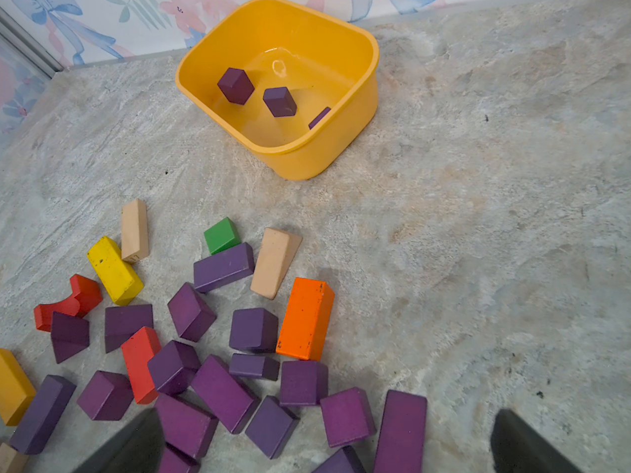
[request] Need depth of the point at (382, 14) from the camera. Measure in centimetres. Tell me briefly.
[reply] Depth: 44.1 cm.
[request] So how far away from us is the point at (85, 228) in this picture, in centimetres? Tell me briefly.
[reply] Roughly 48.9 cm from the viewpoint.
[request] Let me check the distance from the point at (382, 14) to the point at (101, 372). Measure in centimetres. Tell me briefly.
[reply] Estimated: 50.8 cm.
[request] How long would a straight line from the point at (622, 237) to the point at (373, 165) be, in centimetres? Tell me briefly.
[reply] About 22.8 cm, straight-line.
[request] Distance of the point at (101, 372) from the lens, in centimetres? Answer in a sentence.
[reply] The depth is 33.9 cm.
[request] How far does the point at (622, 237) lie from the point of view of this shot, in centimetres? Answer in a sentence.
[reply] It's roughly 26.0 cm from the lens.
